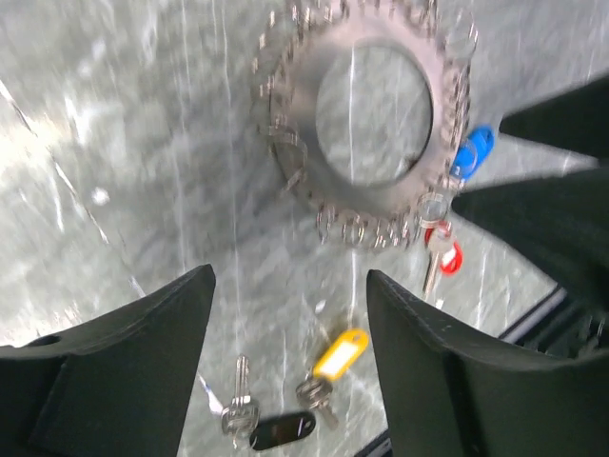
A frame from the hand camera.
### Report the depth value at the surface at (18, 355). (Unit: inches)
Roughly 2.2 inches

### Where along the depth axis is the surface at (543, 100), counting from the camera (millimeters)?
Roughly 205 millimeters

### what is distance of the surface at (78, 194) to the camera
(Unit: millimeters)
Roughly 172 millimeters

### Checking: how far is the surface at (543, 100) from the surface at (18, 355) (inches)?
Roughly 9.8 inches

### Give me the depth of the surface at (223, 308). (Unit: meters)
Roughly 0.215 meters

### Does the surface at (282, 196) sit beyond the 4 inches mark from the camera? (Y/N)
Y

